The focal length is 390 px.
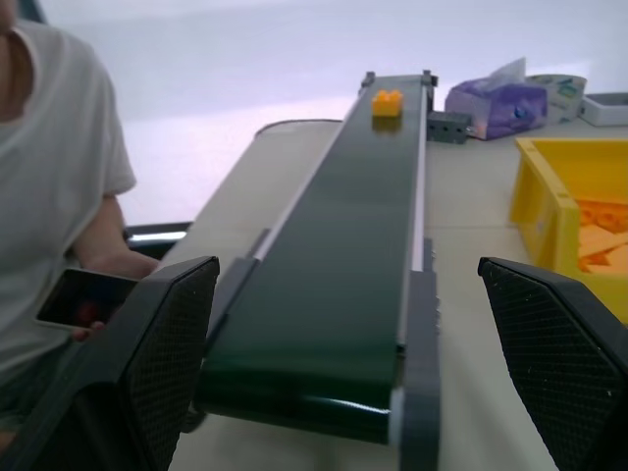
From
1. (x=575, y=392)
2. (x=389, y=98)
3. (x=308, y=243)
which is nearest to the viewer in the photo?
(x=575, y=392)

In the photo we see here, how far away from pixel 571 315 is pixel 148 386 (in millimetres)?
74

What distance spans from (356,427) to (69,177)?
0.61 m

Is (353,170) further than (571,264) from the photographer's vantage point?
Yes

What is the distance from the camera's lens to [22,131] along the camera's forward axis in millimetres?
493

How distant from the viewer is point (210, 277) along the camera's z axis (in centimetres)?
9.9

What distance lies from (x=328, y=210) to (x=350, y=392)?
14.3 cm

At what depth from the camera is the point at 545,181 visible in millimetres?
274

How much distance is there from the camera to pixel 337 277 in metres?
0.20

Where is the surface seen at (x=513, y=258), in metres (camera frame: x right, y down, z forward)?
(0.167, 0.018, 0.321)

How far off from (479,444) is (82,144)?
0.66 meters

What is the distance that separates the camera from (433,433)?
126 millimetres

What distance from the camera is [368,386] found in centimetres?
14.3

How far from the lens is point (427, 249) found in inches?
8.88

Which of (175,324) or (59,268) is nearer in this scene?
(175,324)

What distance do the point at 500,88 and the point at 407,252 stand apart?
47.7 cm

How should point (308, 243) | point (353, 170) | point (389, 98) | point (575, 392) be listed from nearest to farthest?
point (575, 392)
point (308, 243)
point (353, 170)
point (389, 98)

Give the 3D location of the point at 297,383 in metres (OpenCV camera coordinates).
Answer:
(-0.006, 0.056, 0.147)

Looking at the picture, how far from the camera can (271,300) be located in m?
0.18

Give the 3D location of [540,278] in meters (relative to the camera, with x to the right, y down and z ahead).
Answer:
(0.047, 0.009, 0.080)

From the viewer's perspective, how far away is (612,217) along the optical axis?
328 mm

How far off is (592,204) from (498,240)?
3.39 inches

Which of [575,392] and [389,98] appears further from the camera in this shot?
[389,98]
